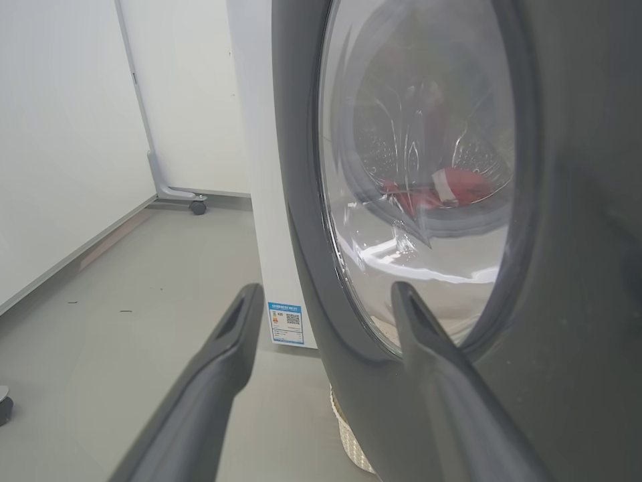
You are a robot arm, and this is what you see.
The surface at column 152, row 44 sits 90.5 cm from the camera.
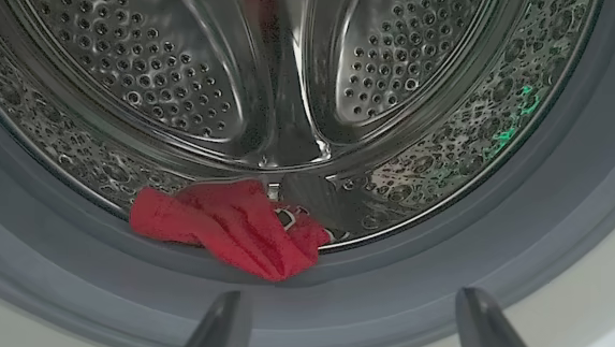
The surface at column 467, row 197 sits 26.5 cm from the camera.
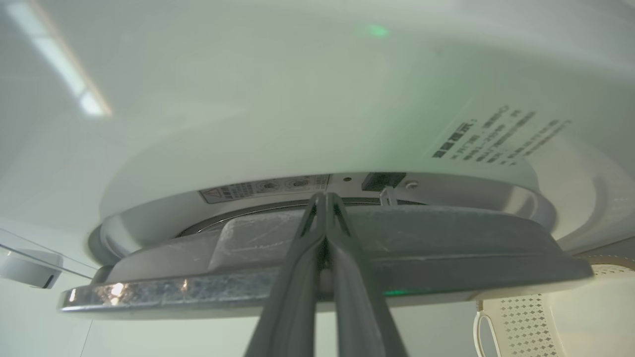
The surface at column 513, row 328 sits 38.5 cm from the camera.
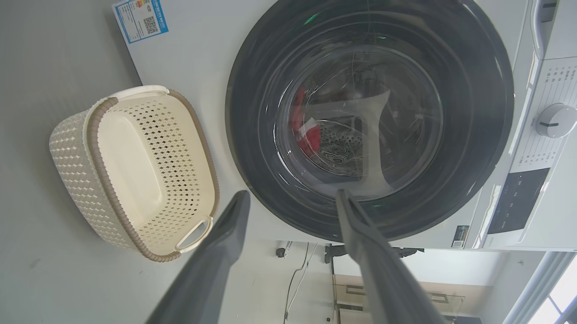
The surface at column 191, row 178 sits 47.2 cm from the camera.
